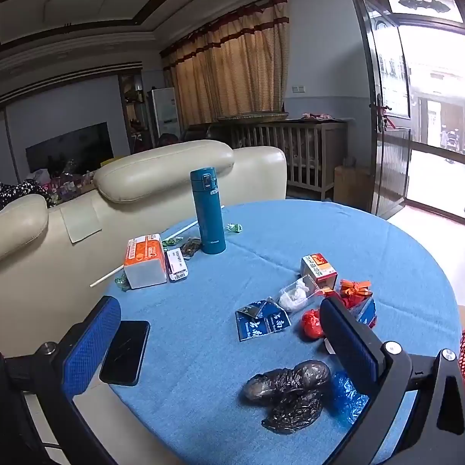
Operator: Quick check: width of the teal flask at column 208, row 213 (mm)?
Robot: ~63 millimeters
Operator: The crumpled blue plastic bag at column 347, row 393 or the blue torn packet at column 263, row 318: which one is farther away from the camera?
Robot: the blue torn packet
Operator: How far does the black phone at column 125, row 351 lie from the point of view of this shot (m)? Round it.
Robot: ~0.36 meters
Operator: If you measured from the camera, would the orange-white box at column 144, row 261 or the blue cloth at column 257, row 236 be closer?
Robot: the orange-white box
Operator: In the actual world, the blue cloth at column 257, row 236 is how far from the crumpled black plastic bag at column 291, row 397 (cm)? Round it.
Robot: ~49 centimeters
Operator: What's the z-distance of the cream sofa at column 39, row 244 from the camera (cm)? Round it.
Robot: ~55 centimeters
